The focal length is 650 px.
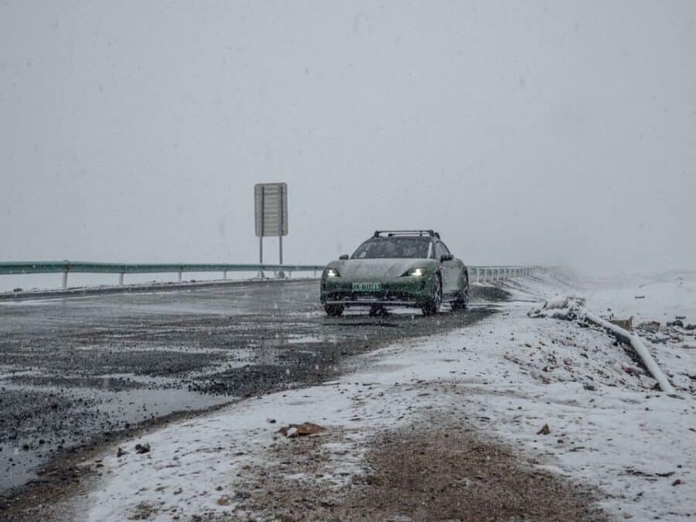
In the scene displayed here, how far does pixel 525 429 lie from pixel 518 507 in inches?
39.3

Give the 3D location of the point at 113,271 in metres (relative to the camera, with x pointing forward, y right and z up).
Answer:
(24.07, -8.46, -0.37)

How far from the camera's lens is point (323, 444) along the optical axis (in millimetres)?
3498

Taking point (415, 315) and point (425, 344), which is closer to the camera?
point (425, 344)

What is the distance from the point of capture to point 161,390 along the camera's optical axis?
5.47 meters

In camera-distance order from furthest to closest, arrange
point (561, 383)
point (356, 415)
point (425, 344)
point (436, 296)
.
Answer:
point (436, 296) → point (425, 344) → point (561, 383) → point (356, 415)

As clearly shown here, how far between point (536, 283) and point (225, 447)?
44854mm

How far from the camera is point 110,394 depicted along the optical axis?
5341 mm

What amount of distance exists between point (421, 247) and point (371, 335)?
4.59 m

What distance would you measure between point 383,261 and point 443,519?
9880 mm

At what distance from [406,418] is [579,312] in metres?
9.50

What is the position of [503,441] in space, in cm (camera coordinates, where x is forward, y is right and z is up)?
(339, 83, -96)

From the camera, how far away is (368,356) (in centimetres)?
698

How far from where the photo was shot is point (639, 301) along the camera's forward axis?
21025mm

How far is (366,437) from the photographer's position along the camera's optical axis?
11.7 feet

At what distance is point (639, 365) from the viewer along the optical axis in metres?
8.80

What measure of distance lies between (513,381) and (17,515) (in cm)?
363

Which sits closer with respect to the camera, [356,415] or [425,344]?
[356,415]

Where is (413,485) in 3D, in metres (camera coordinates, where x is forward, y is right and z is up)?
(2.90, 0.29, -1.01)

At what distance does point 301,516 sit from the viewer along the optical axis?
2621 millimetres

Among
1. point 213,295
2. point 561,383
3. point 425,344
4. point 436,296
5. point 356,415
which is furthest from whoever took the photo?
point 213,295

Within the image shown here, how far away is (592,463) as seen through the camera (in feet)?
9.96
